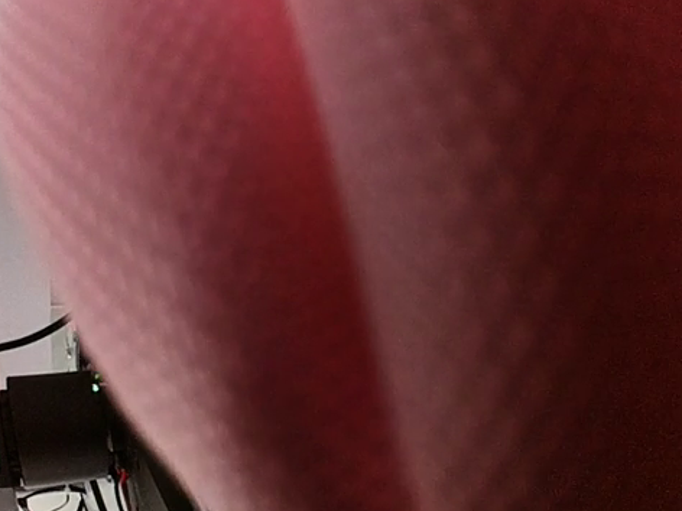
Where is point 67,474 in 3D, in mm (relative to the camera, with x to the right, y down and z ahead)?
(-148, 118, 223)

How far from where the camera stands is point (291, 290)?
4.7 centimetres

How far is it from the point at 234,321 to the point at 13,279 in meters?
0.436

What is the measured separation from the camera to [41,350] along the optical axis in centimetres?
41.9

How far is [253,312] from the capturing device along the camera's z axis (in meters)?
0.048

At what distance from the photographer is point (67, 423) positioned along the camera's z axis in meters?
0.222

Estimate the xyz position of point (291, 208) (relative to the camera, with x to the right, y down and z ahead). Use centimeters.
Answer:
(-0.5, -0.4, 4.7)

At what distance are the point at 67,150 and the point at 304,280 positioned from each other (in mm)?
31

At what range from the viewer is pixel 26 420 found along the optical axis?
210 millimetres

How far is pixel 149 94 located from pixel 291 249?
0.022 m

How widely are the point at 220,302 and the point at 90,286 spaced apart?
0.054 ft

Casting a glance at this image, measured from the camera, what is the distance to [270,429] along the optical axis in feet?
0.156

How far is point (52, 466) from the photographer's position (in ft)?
0.706

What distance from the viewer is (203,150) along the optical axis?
1.87 inches

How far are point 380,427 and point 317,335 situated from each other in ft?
0.036

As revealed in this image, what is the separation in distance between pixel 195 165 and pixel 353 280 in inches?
0.76

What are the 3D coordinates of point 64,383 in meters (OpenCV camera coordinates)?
(-0.149, 0.069, 0.234)

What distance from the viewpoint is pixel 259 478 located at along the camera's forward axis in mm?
47
